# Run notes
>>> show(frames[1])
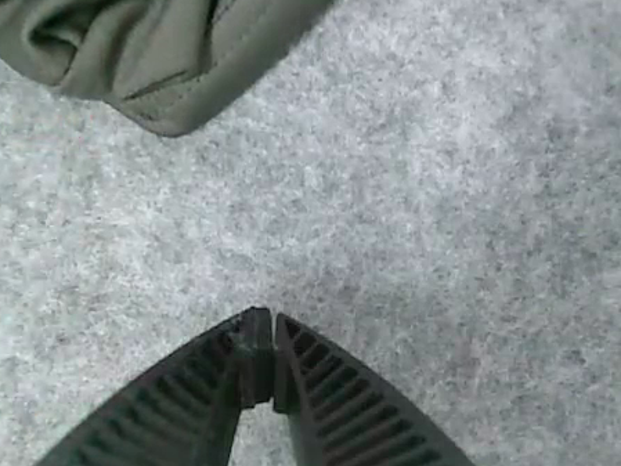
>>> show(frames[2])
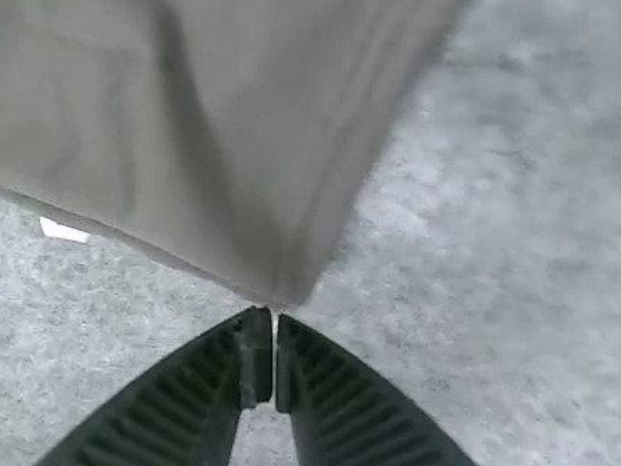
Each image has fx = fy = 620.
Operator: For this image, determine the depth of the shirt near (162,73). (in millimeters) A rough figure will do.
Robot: approx. 192 millimetres
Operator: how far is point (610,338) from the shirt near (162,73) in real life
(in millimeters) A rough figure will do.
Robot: approx. 185 millimetres
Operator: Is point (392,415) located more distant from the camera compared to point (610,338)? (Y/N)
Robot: N
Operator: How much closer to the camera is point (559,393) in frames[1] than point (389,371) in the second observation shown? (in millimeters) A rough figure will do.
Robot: 102 millimetres
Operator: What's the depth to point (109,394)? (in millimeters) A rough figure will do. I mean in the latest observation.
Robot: approx. 243 millimetres
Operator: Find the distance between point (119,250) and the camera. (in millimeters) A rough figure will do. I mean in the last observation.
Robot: approx. 218 millimetres
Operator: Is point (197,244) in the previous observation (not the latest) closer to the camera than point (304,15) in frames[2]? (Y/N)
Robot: Y
